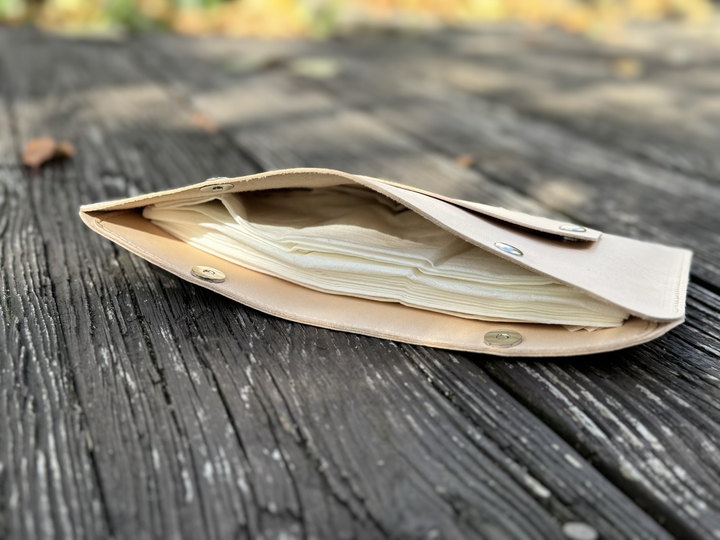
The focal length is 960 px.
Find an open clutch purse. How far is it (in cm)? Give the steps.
Position in the image: (404, 263)
Edge pixels: (80, 212), (680, 307)
Span in the image = sqrt((680 - 80)^2 + (307 - 212)^2) = 607 px
Physical span: about 21.3 cm
Depth = focal length * physical span / span in the image = 960 * 21.3 / 607 = 33.7 cm
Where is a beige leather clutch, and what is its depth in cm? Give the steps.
Position in the image: (469, 220)
Edge pixels: (84, 220), (685, 298)
Span in the image = sqrt((685 - 84)^2 + (298 - 220)^2) = 606 px
Physical span: about 20.7 cm
Depth = focal length * physical span / span in the image = 960 * 20.7 / 606 = 32.8 cm
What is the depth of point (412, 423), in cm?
29.6
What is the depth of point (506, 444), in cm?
29.0
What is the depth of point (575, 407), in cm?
30.5
